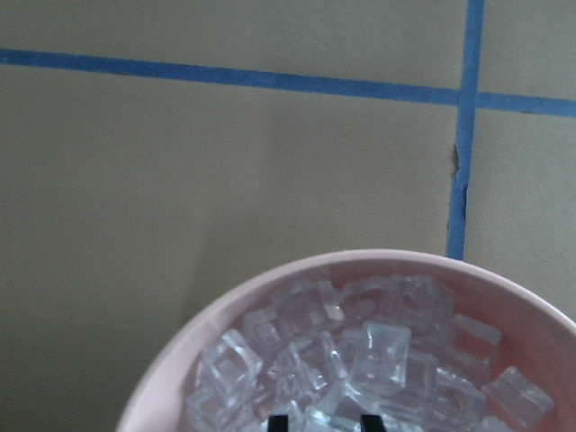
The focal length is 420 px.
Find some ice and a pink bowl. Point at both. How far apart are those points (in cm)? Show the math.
Ice: at (517, 400), depth ≈ 18.6 cm
Pink bowl: at (538, 341), depth ≈ 16.7 cm
Difference in the image plane ≈ 3.3 cm
Depth difference = 18.6 - 16.7 = 1.9 cm
Distance = √(difference in the image plane² + depth difference²) = √(3.3² + 1.9²) = 3.8 cm
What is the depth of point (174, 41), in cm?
26.2
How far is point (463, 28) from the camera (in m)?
0.253
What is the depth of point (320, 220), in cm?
24.9
